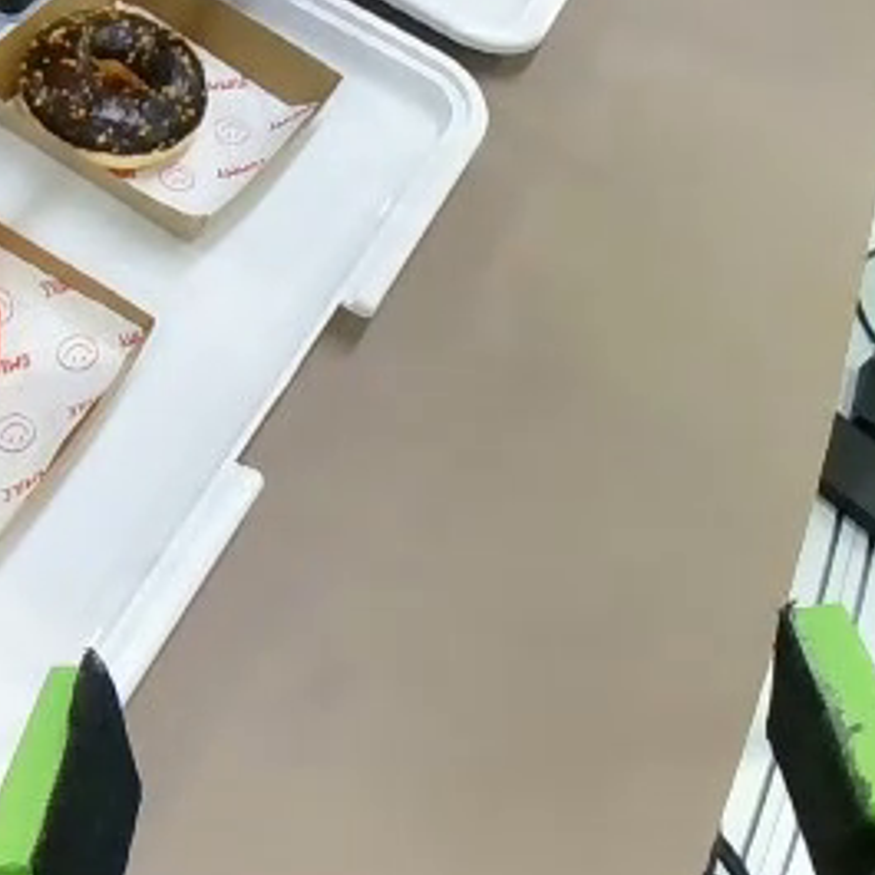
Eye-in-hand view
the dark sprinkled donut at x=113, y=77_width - 9.0 centimeters
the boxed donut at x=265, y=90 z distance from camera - 61.5 centimeters
